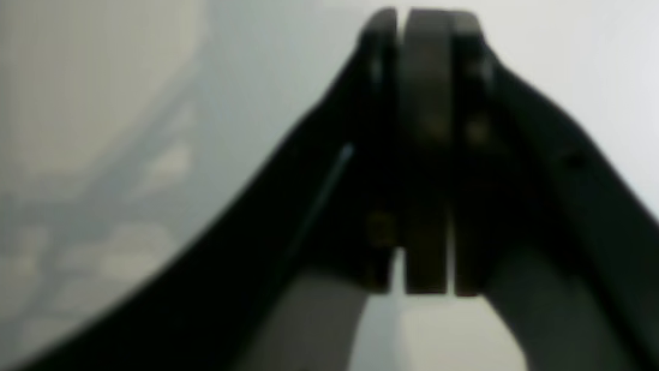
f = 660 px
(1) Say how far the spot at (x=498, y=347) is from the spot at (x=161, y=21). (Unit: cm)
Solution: About 15.5 cm.
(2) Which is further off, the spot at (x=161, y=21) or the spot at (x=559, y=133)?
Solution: The spot at (x=161, y=21) is further away.
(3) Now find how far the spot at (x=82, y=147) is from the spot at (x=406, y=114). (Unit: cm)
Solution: Close to 15.4 cm.
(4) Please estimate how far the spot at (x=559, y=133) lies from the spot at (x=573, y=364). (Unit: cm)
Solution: Just about 2.9 cm.
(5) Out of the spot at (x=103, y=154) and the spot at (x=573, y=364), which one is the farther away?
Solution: Farther: the spot at (x=103, y=154)
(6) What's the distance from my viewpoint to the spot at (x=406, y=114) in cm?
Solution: About 9.4 cm from the camera.
